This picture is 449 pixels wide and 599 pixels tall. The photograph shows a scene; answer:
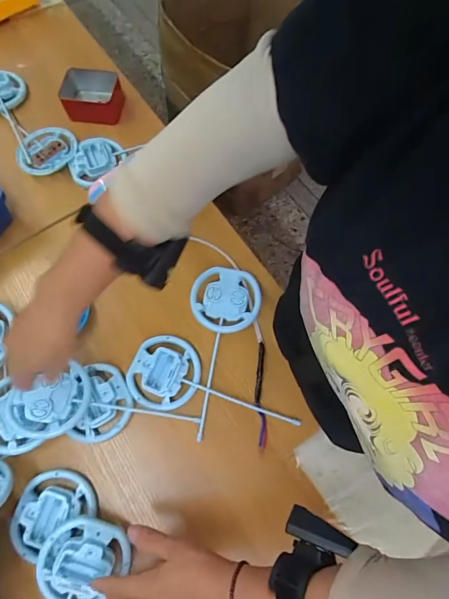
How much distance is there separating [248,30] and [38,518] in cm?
145.9

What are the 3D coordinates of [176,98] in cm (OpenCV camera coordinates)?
(-15.3, -64.3, 114.0)

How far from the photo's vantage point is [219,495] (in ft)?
1.590

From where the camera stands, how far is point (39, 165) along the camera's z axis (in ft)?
1.981

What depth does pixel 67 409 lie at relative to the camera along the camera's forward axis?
0.462 meters

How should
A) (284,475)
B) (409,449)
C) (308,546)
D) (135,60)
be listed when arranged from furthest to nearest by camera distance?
(135,60), (284,475), (308,546), (409,449)

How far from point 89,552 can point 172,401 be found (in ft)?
0.632

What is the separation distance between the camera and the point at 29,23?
744 millimetres

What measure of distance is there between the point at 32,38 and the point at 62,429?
82.1cm

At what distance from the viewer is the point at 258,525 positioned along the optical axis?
18.42 inches

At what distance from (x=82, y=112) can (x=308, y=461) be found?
2.226 ft

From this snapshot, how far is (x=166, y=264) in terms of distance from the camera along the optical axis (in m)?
0.370

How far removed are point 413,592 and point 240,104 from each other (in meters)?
0.415

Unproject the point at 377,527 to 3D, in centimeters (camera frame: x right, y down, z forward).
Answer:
(19.0, 28.3, 44.2)

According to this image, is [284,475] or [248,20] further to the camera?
[248,20]

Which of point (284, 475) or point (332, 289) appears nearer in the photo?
point (332, 289)

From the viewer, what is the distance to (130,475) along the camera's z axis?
48.0 cm

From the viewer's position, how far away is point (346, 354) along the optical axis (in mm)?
217

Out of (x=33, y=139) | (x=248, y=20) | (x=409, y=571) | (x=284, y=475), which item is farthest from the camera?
(x=248, y=20)

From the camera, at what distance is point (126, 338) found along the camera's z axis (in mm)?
520

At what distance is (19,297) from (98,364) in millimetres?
197

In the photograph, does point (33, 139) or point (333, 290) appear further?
point (33, 139)

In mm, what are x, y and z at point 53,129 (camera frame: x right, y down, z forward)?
(-299, -297, 625)
